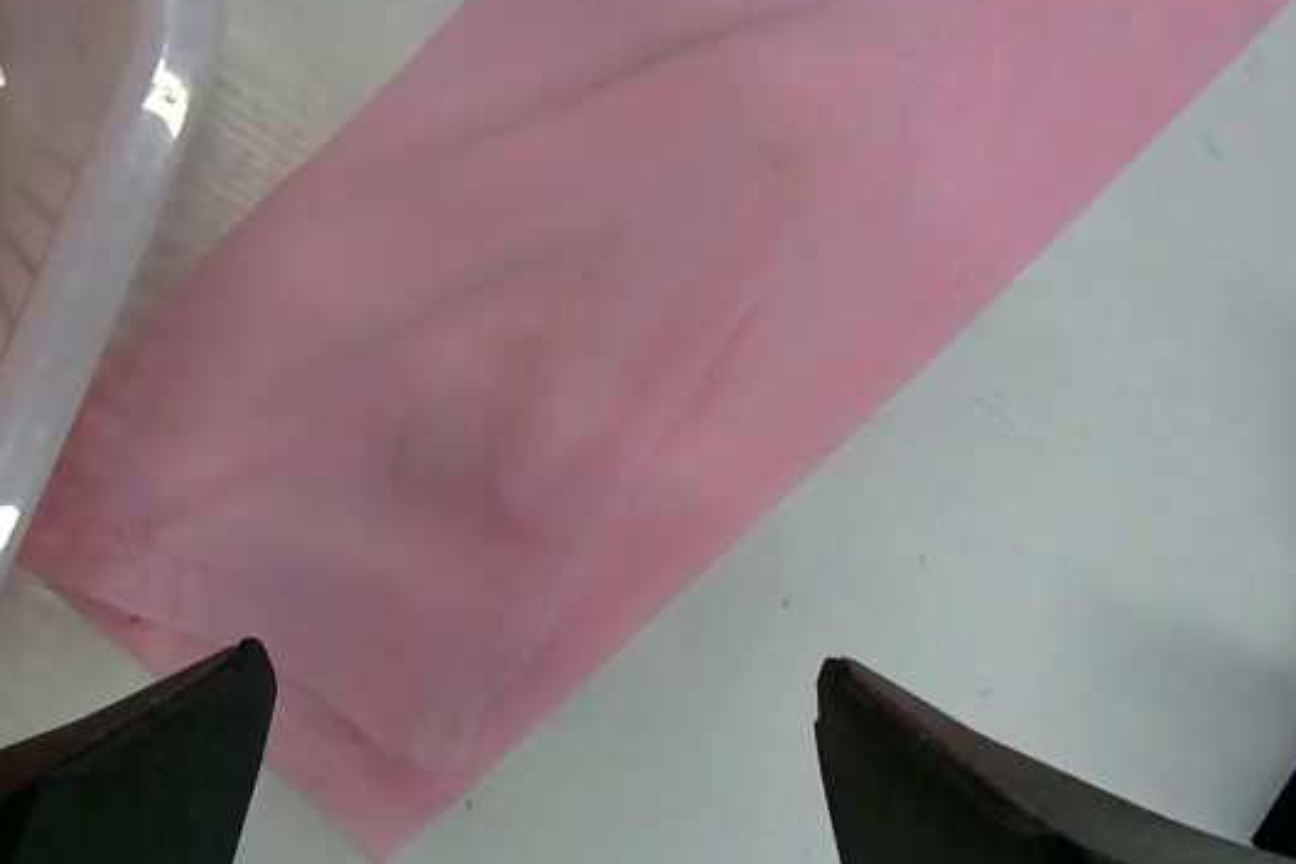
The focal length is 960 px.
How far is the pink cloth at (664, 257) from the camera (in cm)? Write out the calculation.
Actual span: about 19.3 cm
Endpoints: (439, 33), (844, 437)
Span in pixels = sqrt((844 - 439)^2 + (437 - 33)^2) = 572 px
Distance from the camera = focal length * actual span / span in pixels = 960 * 19.3 / 572 = 32.4 cm
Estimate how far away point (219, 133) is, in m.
0.258
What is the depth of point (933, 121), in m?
0.332
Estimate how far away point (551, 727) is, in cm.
35.3
